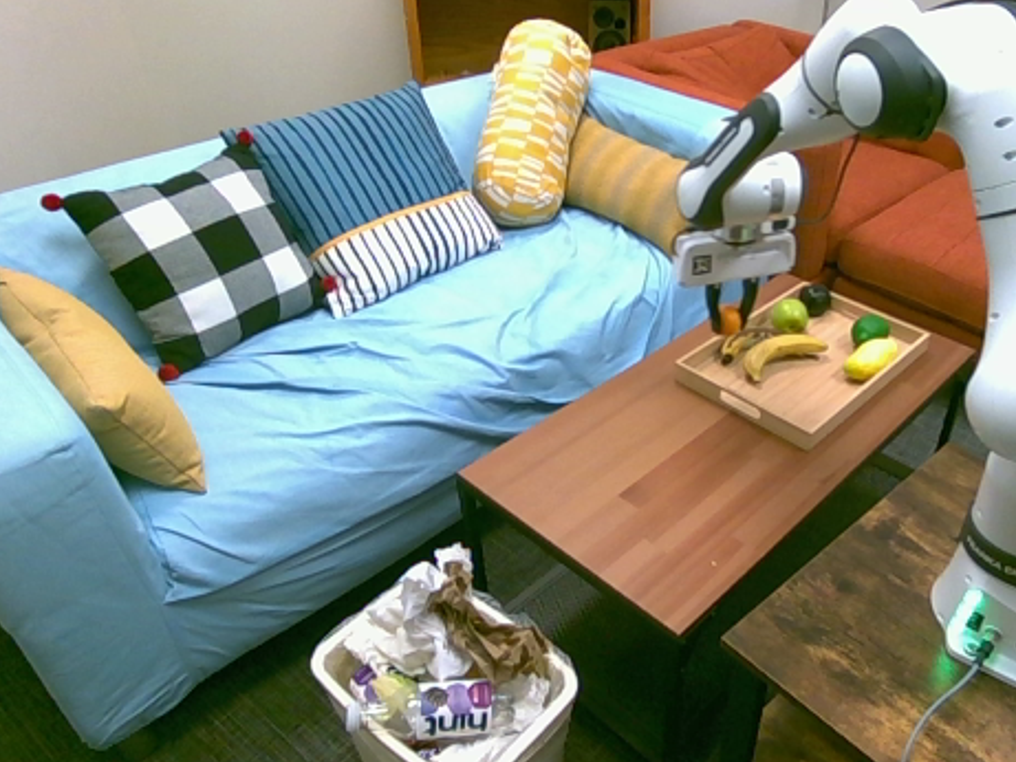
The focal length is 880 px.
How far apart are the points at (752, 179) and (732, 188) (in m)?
0.06
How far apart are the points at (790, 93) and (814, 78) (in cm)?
3.8
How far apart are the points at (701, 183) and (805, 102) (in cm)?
20.2
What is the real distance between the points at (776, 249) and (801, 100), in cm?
39.7
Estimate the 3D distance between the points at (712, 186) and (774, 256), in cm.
27.3
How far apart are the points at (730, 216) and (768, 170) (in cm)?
8.1
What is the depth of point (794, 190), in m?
1.20
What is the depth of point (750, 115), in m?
1.05
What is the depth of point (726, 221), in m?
1.19
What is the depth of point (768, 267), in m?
1.39
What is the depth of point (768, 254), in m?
1.38
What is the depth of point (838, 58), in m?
0.93
